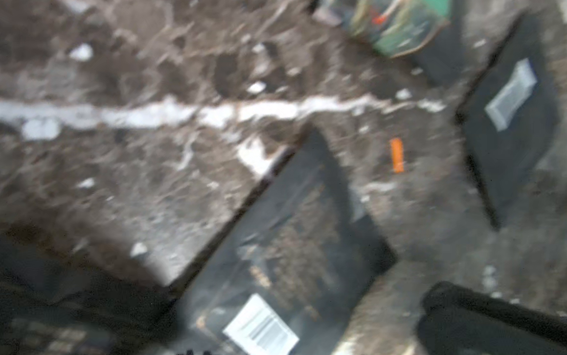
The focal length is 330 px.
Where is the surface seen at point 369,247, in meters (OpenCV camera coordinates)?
(0.036, 0.029, 0.158)

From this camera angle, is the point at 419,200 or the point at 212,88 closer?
the point at 212,88

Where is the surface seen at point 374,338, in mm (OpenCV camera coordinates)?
(41, 73, 171)

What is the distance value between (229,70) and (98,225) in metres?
0.060

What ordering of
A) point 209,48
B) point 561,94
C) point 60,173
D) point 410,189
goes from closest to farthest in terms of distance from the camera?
point 60,173 < point 209,48 < point 410,189 < point 561,94

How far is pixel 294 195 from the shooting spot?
4.93 inches

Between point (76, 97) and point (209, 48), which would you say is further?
point (209, 48)

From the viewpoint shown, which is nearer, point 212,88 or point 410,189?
point 212,88

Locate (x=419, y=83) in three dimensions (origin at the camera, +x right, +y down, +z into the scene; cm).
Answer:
(5.7, -3.9, 16.4)

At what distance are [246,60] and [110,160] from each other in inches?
2.06

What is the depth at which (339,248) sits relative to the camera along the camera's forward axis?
14.4cm

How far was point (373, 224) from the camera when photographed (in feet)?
0.517

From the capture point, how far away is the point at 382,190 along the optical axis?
0.159 metres

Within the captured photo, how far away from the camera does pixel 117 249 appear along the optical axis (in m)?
0.087

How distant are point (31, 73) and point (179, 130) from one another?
41 mm

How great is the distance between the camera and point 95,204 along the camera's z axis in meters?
0.082

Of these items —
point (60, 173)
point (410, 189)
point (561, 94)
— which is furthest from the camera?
point (561, 94)

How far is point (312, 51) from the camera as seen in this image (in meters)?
0.124

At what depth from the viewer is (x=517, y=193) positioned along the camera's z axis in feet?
0.783

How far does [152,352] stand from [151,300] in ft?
0.050

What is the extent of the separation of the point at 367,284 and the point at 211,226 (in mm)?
87

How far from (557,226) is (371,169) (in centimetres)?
20.8

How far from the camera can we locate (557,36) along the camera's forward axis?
0.240 metres
